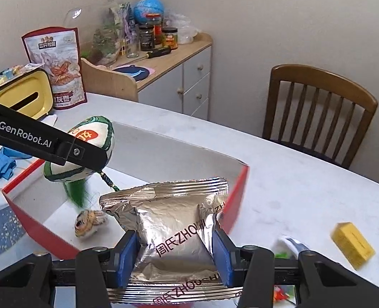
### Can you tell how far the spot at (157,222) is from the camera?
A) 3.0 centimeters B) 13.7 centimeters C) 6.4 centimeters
B)

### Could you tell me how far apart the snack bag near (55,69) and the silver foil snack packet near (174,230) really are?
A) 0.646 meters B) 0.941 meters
A)

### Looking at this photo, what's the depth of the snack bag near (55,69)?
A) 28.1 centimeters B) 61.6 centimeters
B)

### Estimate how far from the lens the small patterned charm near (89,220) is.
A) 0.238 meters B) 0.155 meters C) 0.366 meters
C)

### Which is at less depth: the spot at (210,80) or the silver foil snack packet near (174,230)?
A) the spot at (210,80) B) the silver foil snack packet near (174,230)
B)

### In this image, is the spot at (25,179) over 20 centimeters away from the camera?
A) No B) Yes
B)

